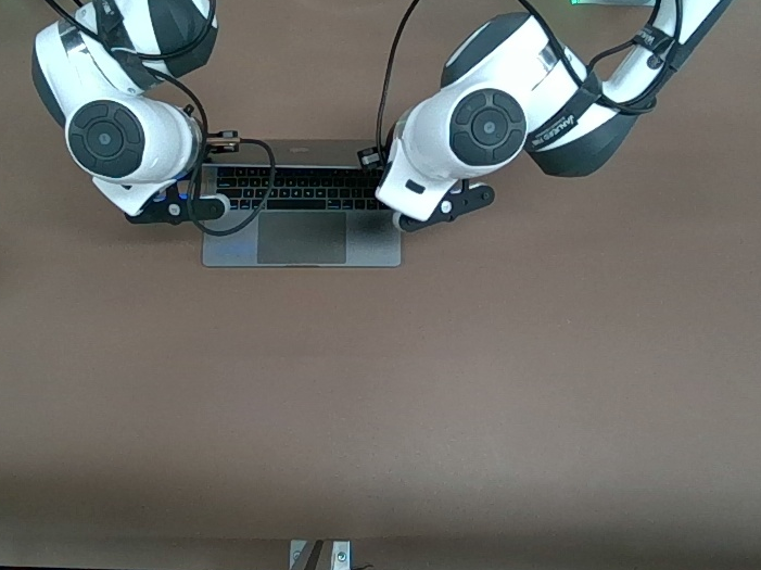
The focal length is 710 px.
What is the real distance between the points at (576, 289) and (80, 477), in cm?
77.6
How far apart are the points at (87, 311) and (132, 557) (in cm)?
35.5
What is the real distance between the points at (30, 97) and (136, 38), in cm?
63.6
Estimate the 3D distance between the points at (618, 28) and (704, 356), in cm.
57.0
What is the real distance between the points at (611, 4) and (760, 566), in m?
0.906
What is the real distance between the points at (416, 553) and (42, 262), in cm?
69.7
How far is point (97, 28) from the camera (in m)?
0.642
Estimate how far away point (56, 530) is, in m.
0.972
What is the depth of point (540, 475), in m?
0.995
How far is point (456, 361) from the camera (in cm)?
104.6
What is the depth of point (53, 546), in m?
0.965
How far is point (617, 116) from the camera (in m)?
0.669
